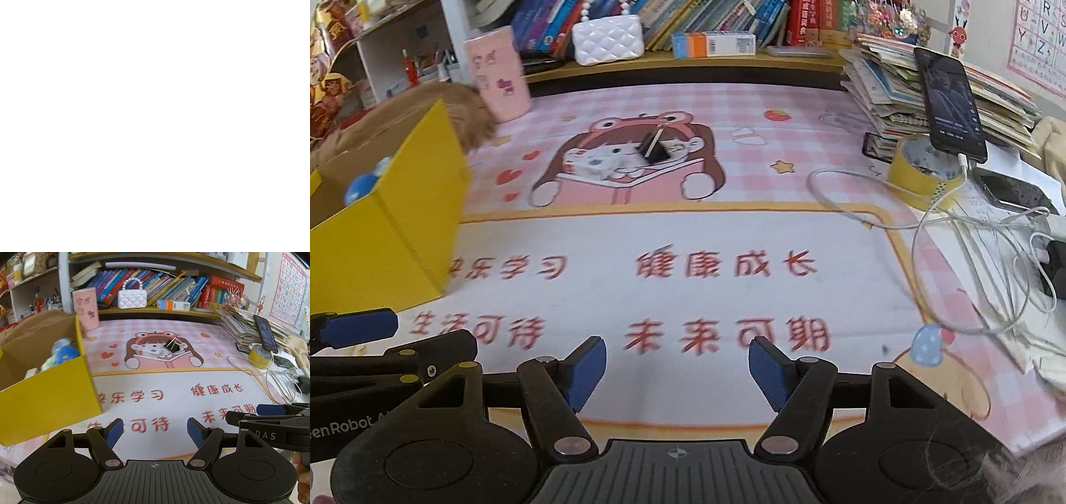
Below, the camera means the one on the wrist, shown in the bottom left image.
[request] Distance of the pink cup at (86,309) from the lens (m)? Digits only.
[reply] 0.412
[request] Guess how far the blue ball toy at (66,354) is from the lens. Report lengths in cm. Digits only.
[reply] 14.8
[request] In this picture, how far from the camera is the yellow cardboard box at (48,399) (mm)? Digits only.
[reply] 155
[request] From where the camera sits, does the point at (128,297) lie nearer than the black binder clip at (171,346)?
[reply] no
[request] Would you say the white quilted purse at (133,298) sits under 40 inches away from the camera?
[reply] yes
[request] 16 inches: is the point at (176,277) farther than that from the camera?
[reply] yes
